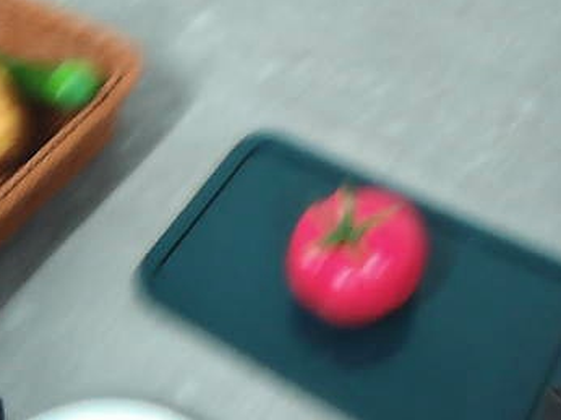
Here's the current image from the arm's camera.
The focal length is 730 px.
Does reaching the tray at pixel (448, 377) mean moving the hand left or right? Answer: Going by the photo, right.
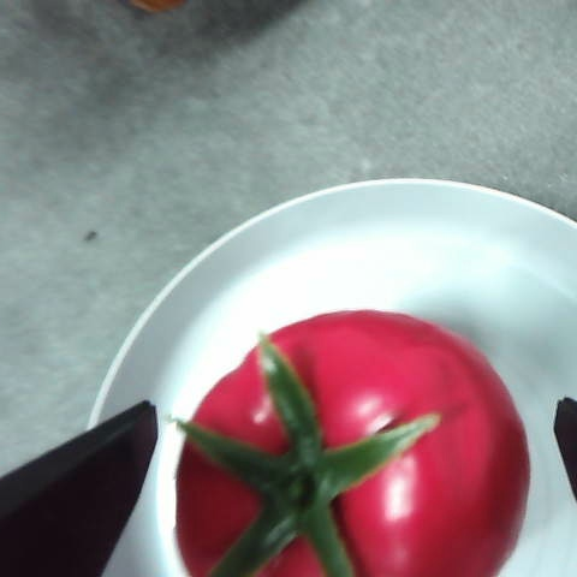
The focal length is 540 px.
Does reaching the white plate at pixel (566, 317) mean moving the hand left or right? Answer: Going by the photo, right.
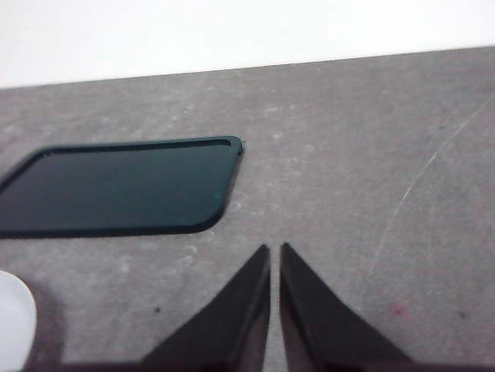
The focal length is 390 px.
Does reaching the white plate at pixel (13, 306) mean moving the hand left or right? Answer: Going by the photo, left.
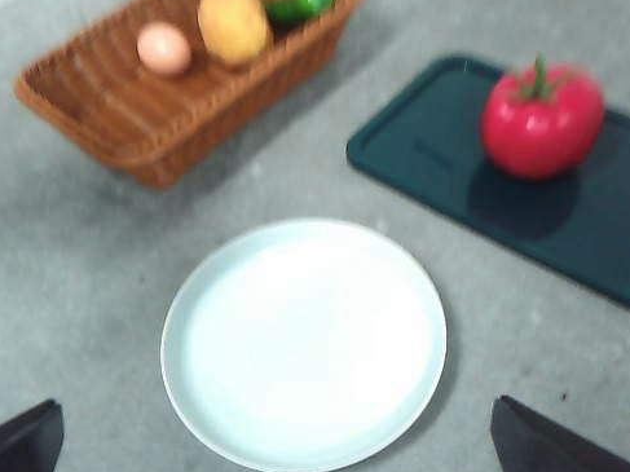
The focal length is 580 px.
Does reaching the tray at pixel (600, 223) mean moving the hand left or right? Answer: Going by the photo, right.
